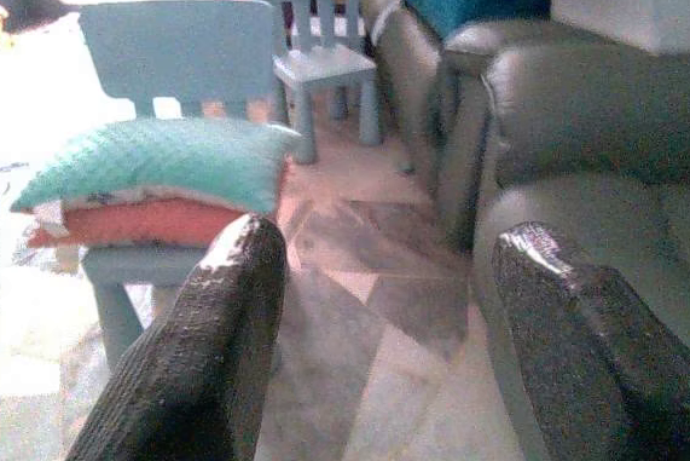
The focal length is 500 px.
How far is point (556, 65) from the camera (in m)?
0.793
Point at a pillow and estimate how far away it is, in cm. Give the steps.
Pixel: (219, 161)
Opposite edges: (46, 164), (283, 165)
Apparent size = sqrt((283 - 46)**2 + (165 - 164)**2) = 237 px
True size ~ 39.7 cm
Depth = focal length * true size / apparent size = 500 * 39.7 / 237 = 83.8 cm
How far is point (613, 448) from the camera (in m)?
0.063
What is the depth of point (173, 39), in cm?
93.5
